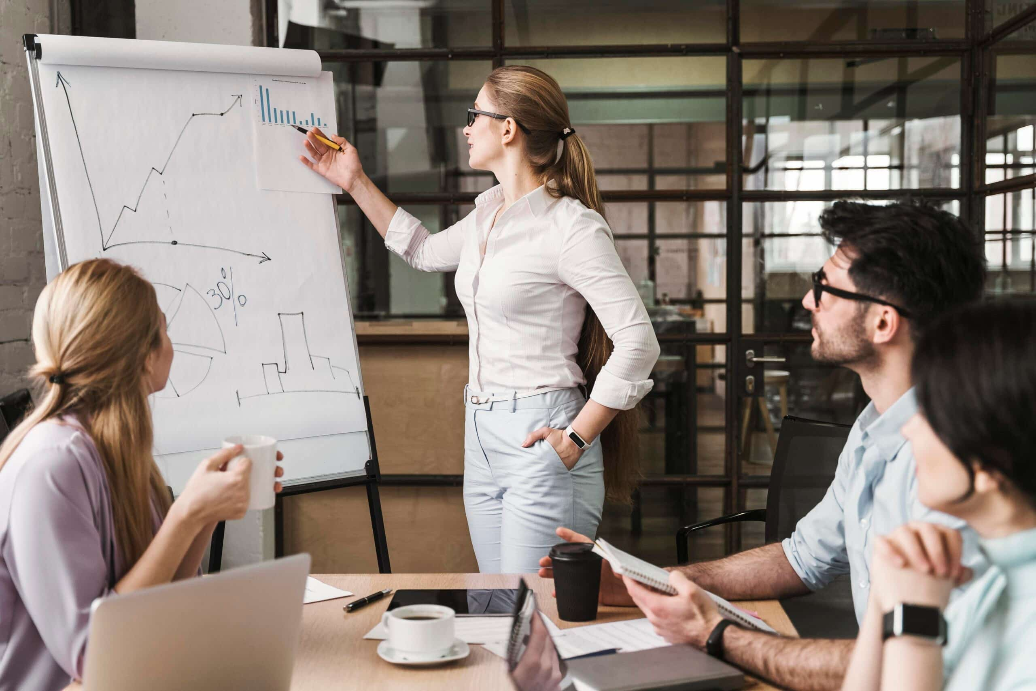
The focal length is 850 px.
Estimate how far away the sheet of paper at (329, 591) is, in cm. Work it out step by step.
Endpoints: (306, 577), (352, 595)
Physical size: about 8.7 cm
Apparent size = sqrt((352 - 306)^2 + (595 - 577)^2) = 49 px
Depth = focal length * physical size / apparent size = 850 * 8.7 / 49 = 150.9 cm
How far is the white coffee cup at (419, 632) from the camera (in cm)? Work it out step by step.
Endpoints: (385, 629), (455, 629)
Physical size: about 10.0 cm
Apparent size = 455 - 385 = 70 px
Depth = focal length * physical size / apparent size = 850 * 10.0 / 70 = 121.4 cm
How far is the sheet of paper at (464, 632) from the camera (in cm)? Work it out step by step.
Endpoints: (370, 630), (509, 630)
Physical size: about 21.8 cm
Apparent size = 509 - 370 = 139 px
Depth = focal length * physical size / apparent size = 850 * 21.8 / 139 = 133.3 cm
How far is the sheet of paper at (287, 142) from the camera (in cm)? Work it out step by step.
Endpoints: (295, 79), (295, 192)
Physical size: about 30.3 cm
Apparent size = 192 - 79 = 113 px
Depth = focal length * physical size / apparent size = 850 * 30.3 / 113 = 227.9 cm
